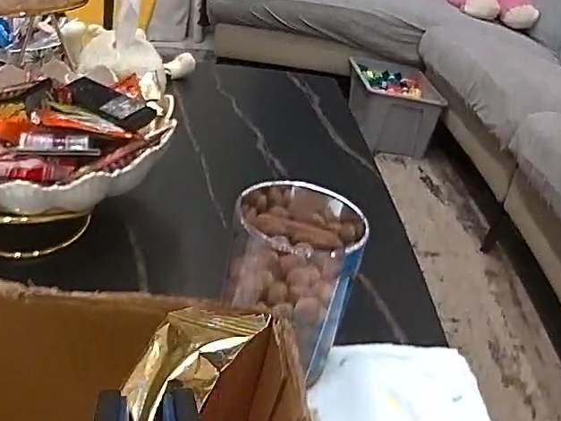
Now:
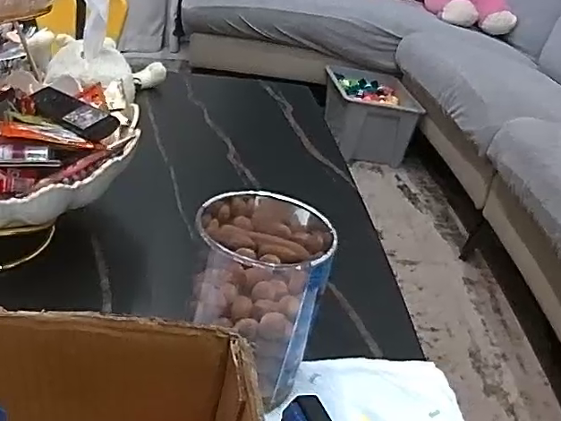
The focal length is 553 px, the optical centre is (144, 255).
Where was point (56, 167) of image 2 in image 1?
[96, 156]
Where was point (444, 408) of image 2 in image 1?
[466, 394]
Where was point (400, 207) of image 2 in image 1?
[422, 198]
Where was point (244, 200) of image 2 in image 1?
[281, 190]
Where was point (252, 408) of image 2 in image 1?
[295, 384]
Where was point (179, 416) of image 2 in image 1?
[220, 393]
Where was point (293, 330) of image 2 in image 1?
[326, 315]
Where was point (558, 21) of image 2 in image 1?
out of view
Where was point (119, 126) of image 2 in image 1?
[155, 117]
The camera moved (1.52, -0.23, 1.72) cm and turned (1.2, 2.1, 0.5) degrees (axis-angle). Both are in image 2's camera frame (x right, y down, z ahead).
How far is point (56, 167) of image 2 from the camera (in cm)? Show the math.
Match in image 1: (96, 156)
Lens distortion: small
Corrected for the turn = (96, 156) rotated by (-1.2, -2.1, -0.5) degrees = (75, 168)
Shift in x = 75 - 56 = 19 px
Pixels from centre = 75 - 144 = -69 px
Depth = (focal length * move right - pixels from centre * move ahead) / shift = (553 * 1.52 - (-69) * 1.72) / 19 = (840.56 - (-118.68)) / 19 = 959.24 / 19 = 50.5 cm
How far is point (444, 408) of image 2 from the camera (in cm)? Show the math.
Match in image 1: (466, 394)
Lens distortion: too large to triangulate
Estimated depth: about 40.6 cm
